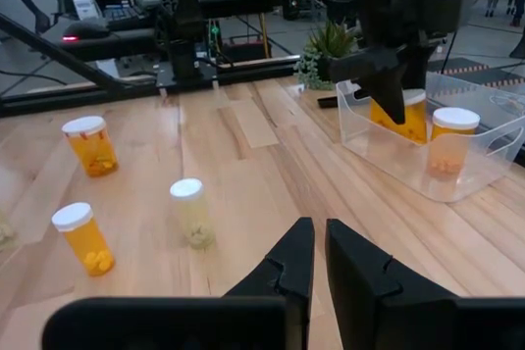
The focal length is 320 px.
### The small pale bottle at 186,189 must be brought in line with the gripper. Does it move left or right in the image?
Right

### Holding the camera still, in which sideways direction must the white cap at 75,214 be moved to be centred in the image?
Right

